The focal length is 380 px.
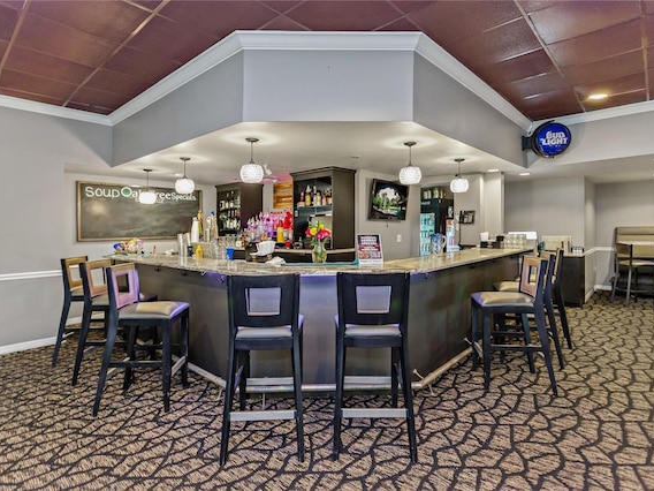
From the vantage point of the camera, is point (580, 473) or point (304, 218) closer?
point (580, 473)

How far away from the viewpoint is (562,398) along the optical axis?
3.00 meters

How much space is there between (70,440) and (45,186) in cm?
349

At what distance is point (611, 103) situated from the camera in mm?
4735

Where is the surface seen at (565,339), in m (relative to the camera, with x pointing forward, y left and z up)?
(4.41, -2.76, -1.09)

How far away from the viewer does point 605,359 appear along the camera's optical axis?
12.7 ft

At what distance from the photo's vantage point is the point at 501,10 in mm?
2739

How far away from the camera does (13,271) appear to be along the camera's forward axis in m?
4.42

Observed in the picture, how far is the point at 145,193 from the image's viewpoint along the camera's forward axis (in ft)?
18.7

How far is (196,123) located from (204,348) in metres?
2.12

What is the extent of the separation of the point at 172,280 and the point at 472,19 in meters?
3.41

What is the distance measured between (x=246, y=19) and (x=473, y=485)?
3.35m

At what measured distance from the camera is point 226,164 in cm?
535

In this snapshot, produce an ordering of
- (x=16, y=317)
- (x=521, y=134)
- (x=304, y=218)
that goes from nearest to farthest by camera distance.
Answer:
(x=16, y=317)
(x=521, y=134)
(x=304, y=218)

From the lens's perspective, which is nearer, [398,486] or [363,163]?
[398,486]

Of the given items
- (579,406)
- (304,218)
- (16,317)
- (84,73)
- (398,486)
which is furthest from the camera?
(304,218)

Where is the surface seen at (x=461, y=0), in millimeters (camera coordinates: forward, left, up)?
(2616, -919, 1677)

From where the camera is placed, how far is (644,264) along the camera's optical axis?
262 inches

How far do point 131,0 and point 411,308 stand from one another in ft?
9.87

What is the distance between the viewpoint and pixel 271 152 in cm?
465

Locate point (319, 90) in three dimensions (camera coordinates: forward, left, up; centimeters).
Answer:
(318, 6, 129)

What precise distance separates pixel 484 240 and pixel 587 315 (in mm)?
2016

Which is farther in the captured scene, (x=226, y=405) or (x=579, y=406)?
(x=579, y=406)
